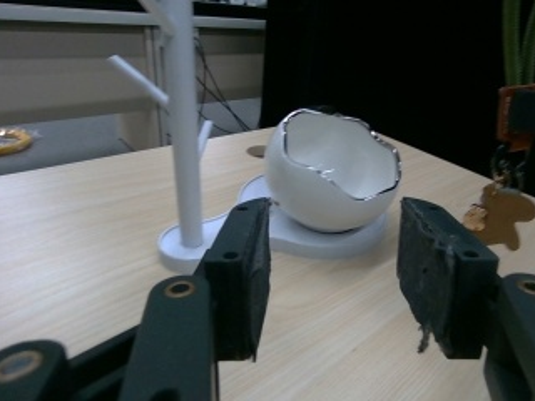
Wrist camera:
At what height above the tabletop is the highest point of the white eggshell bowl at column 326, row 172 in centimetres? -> 11.0 centimeters
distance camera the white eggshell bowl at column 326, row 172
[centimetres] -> 40.7 centimeters
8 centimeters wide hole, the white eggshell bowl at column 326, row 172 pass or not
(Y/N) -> N
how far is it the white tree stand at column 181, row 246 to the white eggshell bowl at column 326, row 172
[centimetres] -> 17.4 centimeters
